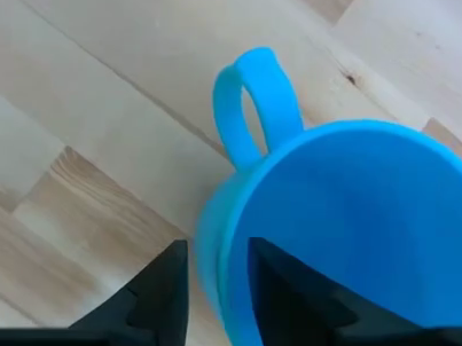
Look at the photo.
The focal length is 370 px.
Suppose the picture is rotated 180 degrees. Which side of the gripper would the blue mug at (358, 196) then be on, right or left?
left
Which way in the image would the blue mug at (358, 196) need to slide to cover the handle at (256, 73), left or right?
left
